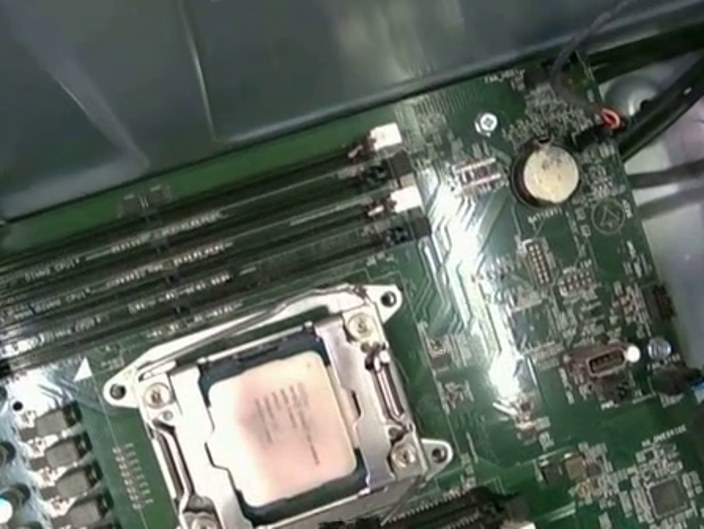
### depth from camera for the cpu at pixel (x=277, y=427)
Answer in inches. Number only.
7.8

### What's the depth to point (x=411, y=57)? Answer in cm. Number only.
18.5

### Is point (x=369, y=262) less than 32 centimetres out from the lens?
yes

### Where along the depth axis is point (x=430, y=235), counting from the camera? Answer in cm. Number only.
21.9

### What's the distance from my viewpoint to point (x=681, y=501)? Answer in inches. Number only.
9.0

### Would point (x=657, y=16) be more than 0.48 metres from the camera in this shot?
no

